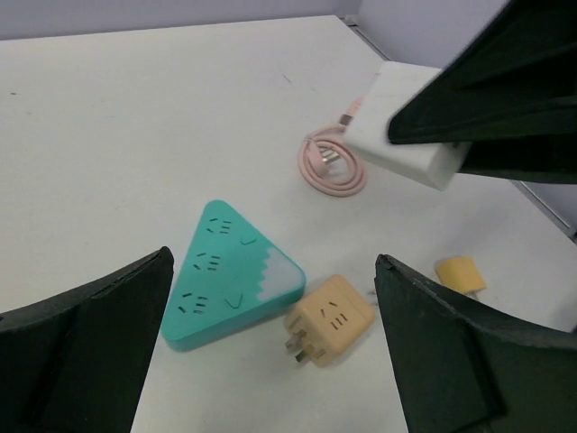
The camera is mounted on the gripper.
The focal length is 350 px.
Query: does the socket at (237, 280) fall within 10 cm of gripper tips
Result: no
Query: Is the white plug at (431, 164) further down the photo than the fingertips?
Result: no
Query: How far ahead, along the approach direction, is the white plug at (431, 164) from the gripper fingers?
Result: 4.5 cm
